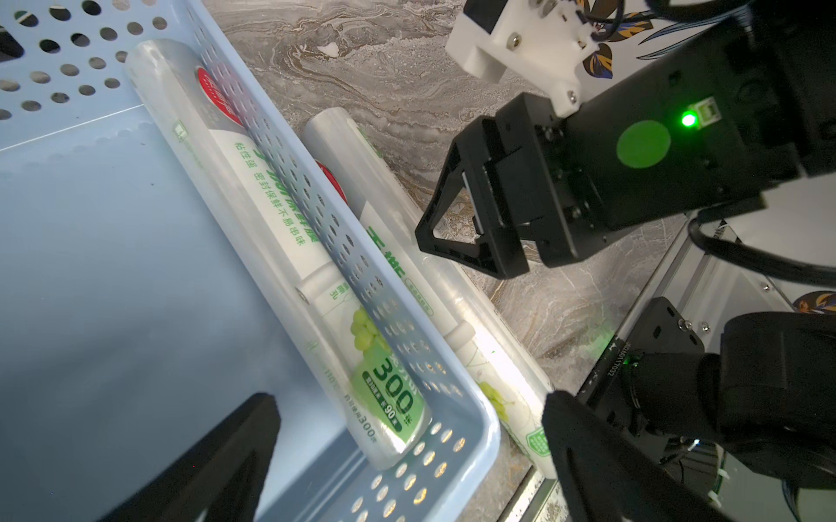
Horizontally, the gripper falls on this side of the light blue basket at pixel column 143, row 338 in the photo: right
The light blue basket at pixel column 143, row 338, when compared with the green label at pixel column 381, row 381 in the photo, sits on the left.
